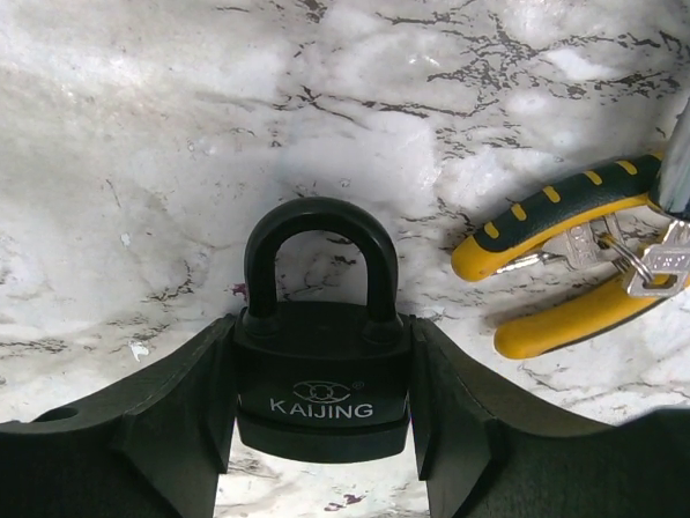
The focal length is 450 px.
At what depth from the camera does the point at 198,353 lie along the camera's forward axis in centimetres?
10.7

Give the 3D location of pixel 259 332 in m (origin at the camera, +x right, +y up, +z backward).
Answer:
(-0.025, -0.022, -0.133)

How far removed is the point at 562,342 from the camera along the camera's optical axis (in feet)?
0.480

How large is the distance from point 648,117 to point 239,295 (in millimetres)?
128

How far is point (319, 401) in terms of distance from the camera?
131 mm

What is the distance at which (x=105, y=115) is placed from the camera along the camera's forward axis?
0.110 m

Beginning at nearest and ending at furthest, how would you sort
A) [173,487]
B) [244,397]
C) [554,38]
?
[173,487] → [554,38] → [244,397]

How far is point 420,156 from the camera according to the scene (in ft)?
0.403

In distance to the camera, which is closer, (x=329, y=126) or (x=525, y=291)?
(x=329, y=126)

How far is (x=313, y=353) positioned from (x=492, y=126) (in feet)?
0.256

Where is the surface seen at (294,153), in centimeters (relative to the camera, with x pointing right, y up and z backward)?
(-1.3, 2.8, -12.0)

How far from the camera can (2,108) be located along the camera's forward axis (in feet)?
0.352

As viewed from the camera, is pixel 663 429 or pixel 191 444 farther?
pixel 191 444

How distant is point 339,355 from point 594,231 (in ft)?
0.269

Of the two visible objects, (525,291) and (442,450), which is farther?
(525,291)

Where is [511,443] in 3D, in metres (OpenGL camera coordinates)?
(0.020, -0.022, -0.054)

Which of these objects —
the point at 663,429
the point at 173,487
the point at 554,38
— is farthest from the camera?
the point at 554,38

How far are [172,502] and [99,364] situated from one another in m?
0.088

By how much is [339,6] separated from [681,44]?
0.279 ft

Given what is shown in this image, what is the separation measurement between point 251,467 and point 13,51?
0.562ft

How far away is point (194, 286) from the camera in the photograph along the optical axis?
0.140 meters

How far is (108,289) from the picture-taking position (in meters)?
0.138

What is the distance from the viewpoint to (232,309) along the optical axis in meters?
0.146
